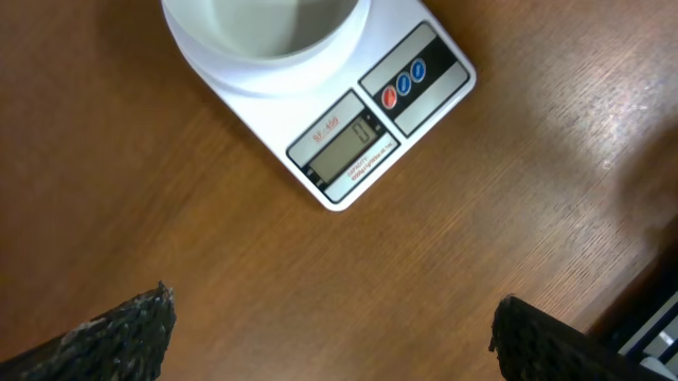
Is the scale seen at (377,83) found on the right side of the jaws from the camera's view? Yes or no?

yes

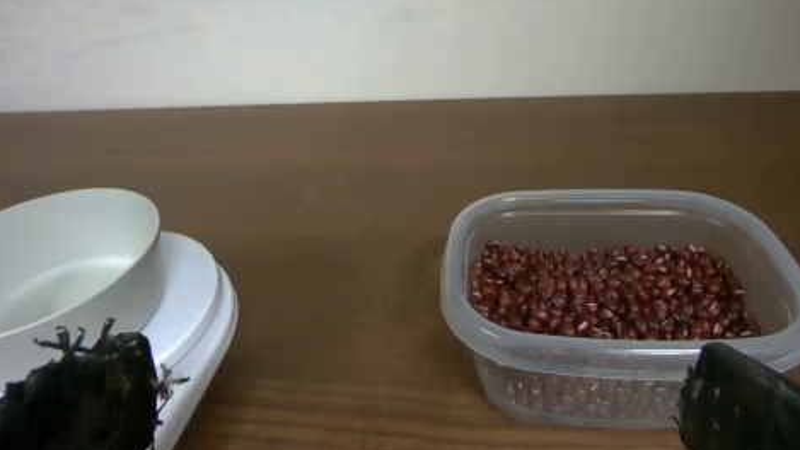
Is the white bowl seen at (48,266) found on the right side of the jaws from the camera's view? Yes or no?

no

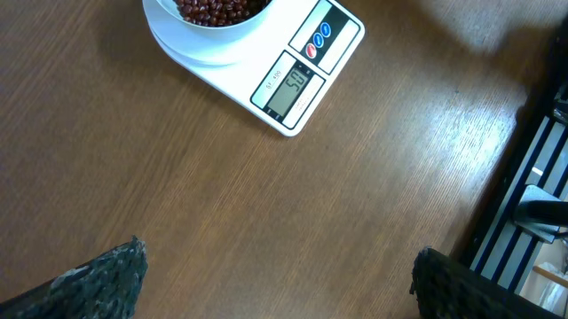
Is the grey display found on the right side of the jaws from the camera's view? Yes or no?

yes

